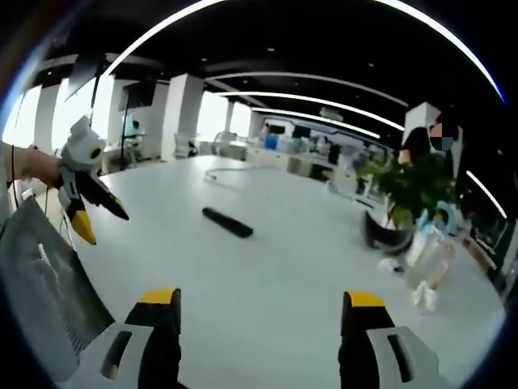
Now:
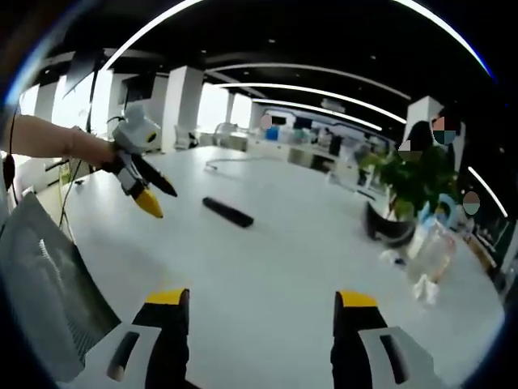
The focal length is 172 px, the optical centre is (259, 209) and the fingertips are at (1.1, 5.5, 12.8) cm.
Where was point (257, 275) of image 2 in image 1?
[256, 284]
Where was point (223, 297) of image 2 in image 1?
[221, 304]
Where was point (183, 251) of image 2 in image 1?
[182, 260]
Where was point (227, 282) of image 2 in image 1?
[226, 290]
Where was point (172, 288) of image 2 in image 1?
[164, 288]
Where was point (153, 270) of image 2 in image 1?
[151, 278]
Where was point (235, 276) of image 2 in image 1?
[234, 285]
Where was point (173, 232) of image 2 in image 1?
[172, 241]
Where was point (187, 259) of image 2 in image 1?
[185, 268]
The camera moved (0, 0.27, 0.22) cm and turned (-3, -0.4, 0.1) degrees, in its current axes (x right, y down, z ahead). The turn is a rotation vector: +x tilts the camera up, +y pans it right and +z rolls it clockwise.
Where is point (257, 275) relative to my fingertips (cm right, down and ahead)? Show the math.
Match in image 1: (256, 284)
Lens distortion: small
Corrected for the turn = (256, 284) rotated by (3, 0.4, -0.1) degrees = (257, 274)
Shift in y = 274 - 275 = -1 px, too small to triangulate
Depth: about 25.8 cm
Right of the camera: about -0.3 cm
Down from the camera: about 10.5 cm
Offset = (right, down, depth) - fingertips = (-0.3, 10.5, 25.8) - (1.1, 5.5, 12.8) = (-1.4, 5.0, 13.0) cm
Between the fingers? no
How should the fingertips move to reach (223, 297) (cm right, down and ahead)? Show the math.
Match in image 1: (221, 304)
Lens distortion: too large to triangulate
Depth: about 21.1 cm
Right of the camera: about -4.9 cm
Down from the camera: about 12.1 cm
Offset = (right, down, depth) - fingertips = (-4.9, 12.1, 21.1) - (1.1, 5.5, 12.8) = (-6.0, 6.6, 8.3) cm
Between the fingers? no
